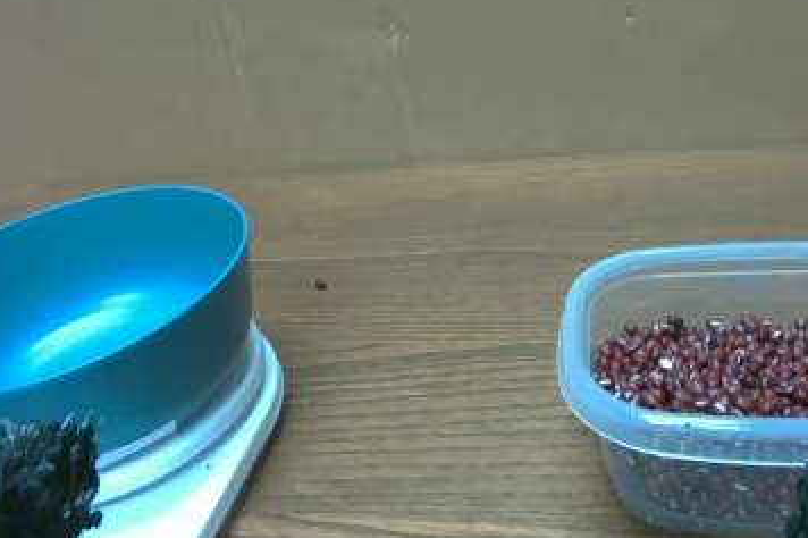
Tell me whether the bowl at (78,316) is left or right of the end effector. left
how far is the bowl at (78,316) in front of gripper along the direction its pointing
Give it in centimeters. 26
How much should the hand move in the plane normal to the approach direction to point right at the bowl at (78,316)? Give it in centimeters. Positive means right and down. [-21, 16]
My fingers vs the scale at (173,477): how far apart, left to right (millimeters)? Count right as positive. -121
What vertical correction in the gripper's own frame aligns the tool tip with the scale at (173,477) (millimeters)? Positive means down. 170
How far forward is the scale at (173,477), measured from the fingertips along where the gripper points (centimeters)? 16
